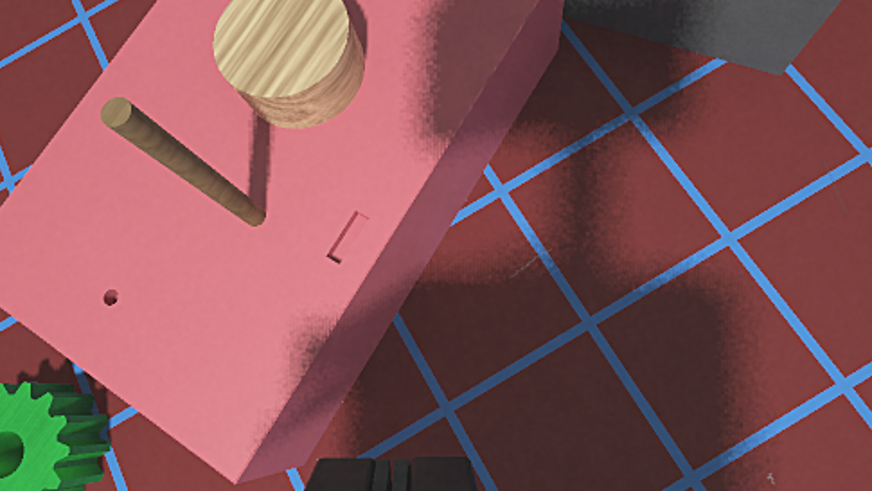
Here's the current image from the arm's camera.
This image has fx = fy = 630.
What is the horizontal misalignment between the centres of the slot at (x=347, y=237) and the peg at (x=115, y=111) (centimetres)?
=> approx. 2.7 cm
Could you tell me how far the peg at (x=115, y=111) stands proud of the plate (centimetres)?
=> approx. 6.4 cm
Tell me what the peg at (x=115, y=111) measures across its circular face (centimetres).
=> approx. 0.6 cm
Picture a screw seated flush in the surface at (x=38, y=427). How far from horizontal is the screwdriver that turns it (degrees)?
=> approx. 90 degrees
